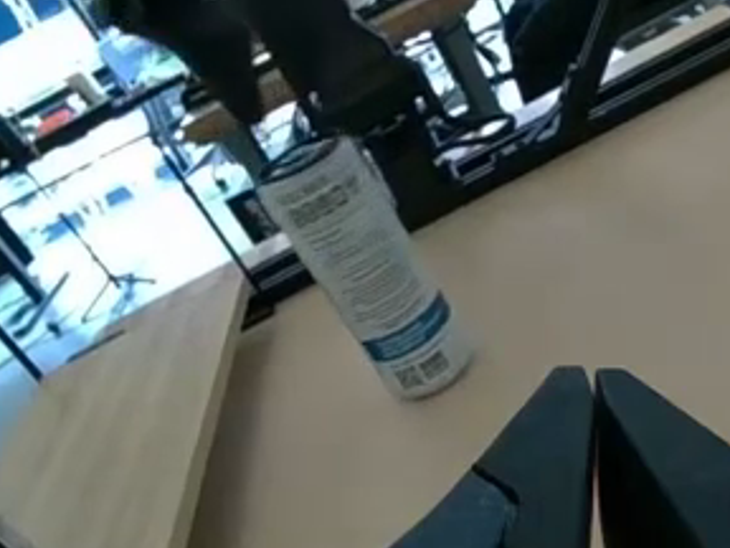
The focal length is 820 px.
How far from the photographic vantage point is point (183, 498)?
1.535 feet

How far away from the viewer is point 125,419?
60.0 cm

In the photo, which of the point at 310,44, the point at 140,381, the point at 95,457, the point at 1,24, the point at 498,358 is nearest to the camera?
the point at 310,44

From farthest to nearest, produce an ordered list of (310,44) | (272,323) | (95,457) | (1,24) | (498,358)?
1. (1,24)
2. (272,323)
3. (95,457)
4. (498,358)
5. (310,44)

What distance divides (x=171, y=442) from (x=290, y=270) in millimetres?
269

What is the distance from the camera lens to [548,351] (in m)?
0.478

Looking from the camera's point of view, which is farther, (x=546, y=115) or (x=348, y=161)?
(x=546, y=115)

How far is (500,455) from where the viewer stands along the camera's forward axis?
0.256 feet

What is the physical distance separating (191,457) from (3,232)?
11.153 feet

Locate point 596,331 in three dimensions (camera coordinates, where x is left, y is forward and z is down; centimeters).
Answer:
(-13.7, 46.8, 3.4)

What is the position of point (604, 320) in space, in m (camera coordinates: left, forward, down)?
(-0.143, 0.474, 0.028)

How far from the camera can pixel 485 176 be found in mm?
710

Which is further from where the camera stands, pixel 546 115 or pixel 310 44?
pixel 546 115

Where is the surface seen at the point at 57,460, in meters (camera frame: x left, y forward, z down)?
(0.203, 0.597, 0.125)

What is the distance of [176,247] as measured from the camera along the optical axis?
11.839ft

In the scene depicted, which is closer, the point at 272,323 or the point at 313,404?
the point at 313,404

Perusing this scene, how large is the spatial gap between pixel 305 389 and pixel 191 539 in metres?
0.129

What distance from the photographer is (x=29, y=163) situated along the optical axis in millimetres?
3578

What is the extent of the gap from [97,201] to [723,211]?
3.357 metres

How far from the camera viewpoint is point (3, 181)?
3.603 metres

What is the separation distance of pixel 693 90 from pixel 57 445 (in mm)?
583

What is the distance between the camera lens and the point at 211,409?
0.551 metres

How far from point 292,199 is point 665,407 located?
0.363 meters
